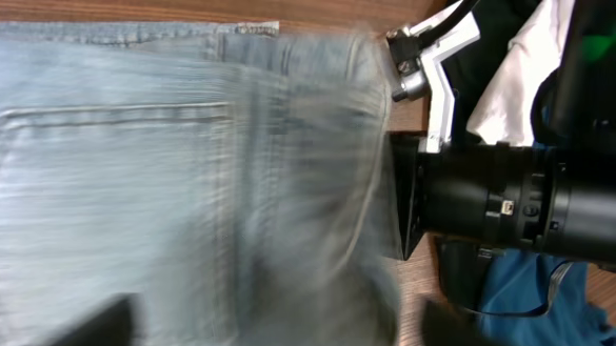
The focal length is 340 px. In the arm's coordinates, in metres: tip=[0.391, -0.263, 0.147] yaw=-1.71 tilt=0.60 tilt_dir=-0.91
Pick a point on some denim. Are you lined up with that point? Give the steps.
Denim: pixel (163, 145)
Where the gripper would land, going straight down: (179, 230)
Offset right in the picture ≈ -0.010 m
Offset up in the picture ≈ 0.057 m
Picture right, in the arm's axes = (cos(yaw), sin(yaw)) = (cos(-1.71), sin(-1.71)) = (-0.139, -0.990)
Picture up, in the arm's axes = (-sin(yaw), cos(yaw)) = (0.990, -0.139)
Move = offset right * picture right + offset up * picture up = -0.010 * (-0.139, -0.990) + 0.057 * (0.990, -0.139) = (0.058, 0.002) m
New position = tip + move = (0.391, -0.263) + (0.058, 0.002) = (0.449, -0.261) m
Length of the move = sqrt(0.058^2 + 0.002^2) = 0.058 m
Lined up (within 0.02 m)? 0.058 >= 0.02, so no
